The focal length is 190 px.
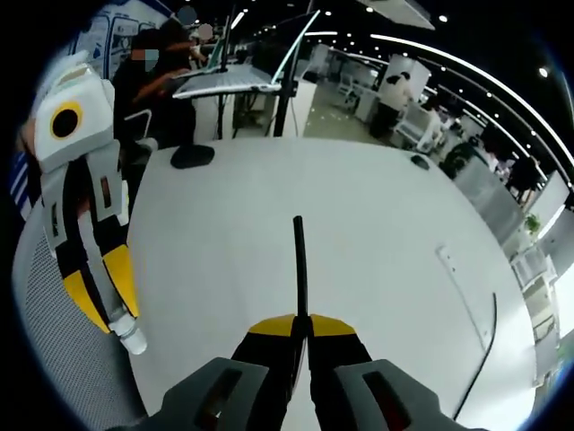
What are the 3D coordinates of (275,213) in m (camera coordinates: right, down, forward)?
(-0.033, -0.017, 0.311)

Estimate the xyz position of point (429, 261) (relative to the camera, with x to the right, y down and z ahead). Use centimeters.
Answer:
(27.7, 7.9, 31.8)

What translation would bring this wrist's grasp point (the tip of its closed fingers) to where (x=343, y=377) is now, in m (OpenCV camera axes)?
(0.012, -0.012, -0.080)

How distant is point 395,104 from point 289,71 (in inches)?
117.39

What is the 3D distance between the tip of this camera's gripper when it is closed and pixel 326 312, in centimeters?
11.4

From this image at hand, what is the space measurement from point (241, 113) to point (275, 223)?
2.48 m

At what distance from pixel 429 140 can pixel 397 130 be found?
0.51 m

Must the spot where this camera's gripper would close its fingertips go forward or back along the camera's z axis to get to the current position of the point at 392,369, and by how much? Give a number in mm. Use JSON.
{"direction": "back", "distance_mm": 81}

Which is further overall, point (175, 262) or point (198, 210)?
point (198, 210)

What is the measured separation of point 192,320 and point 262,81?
512 millimetres

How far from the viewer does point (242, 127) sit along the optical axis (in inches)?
82.71

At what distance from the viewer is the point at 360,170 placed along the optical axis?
0.48 metres

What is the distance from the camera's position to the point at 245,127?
210.3 cm

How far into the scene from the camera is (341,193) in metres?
0.39

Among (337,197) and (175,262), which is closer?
(175,262)

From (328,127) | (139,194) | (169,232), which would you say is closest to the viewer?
(169,232)

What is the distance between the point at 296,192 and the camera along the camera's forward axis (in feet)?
1.17

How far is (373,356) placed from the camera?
0.19 meters

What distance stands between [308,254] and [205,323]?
0.558 ft

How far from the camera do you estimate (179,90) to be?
31.8 cm

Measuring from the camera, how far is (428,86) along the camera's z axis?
9.570ft

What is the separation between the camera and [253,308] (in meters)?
0.21

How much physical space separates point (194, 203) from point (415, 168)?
2.491 feet

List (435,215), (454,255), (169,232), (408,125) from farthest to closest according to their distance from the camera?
(408,125), (435,215), (454,255), (169,232)

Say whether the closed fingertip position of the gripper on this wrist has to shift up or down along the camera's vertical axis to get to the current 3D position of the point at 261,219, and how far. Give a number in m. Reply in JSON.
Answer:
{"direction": "up", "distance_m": 0.068}

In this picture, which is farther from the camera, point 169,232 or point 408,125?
point 408,125

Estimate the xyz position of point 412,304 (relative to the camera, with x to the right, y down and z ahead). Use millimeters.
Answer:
(191, 133, 248)
